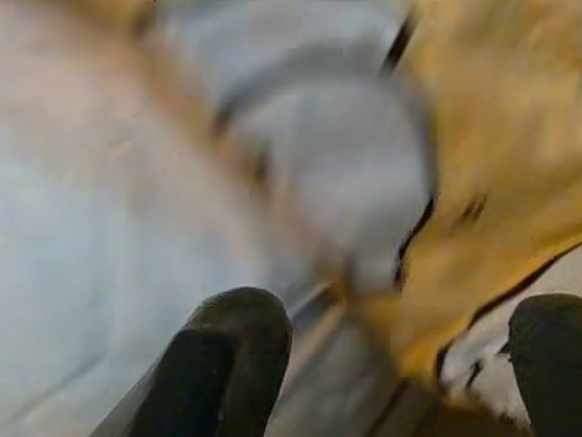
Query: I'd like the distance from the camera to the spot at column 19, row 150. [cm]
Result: 25.2 centimeters
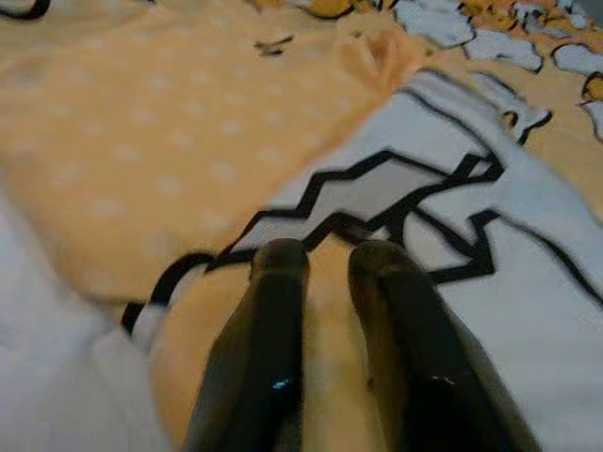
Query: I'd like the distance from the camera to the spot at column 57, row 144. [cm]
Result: 17.3 centimeters
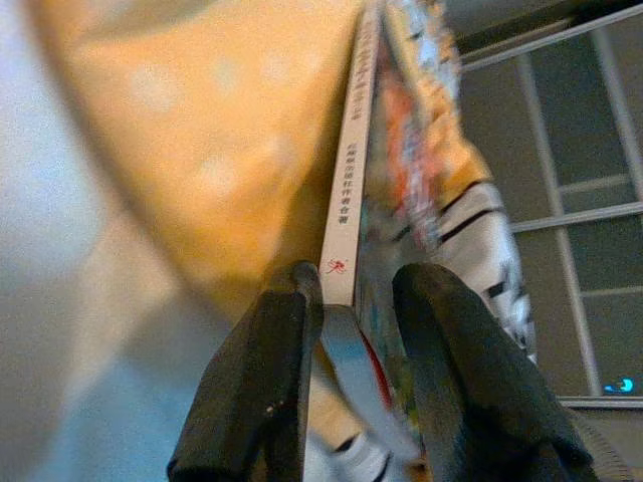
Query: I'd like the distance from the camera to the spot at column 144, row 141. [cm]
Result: 9.1 centimeters
